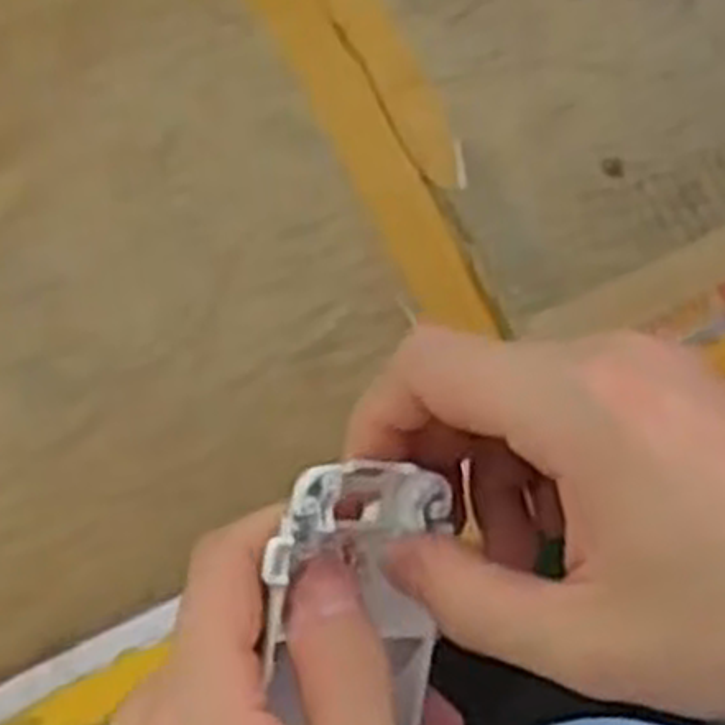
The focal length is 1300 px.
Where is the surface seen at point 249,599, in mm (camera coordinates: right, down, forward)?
(-27, 55, 309)

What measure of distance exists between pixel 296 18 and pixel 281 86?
0.028 m

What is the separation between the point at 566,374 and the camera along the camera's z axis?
28.2cm

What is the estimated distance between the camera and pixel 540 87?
0.485 metres

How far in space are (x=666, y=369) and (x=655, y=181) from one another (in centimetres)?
19.9

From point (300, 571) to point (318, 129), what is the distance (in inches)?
8.05

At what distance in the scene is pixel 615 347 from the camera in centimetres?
29.2

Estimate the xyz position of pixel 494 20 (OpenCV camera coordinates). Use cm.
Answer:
(5.0, -13.1, 49.2)

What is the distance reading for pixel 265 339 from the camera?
1.506 feet

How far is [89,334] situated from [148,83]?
0.097 metres

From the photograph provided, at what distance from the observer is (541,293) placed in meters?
0.464

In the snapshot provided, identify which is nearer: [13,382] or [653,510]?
[653,510]

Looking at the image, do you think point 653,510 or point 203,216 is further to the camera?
point 203,216

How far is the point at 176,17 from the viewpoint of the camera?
48.4cm

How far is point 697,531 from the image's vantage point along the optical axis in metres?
0.274

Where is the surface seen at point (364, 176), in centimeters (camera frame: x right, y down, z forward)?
(0.1, -6.8, 47.1)

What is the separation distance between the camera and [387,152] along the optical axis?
47.3cm

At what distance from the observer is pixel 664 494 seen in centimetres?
27.5

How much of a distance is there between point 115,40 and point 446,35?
0.125m

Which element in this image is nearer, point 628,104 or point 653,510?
point 653,510

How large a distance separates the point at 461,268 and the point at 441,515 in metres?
0.159
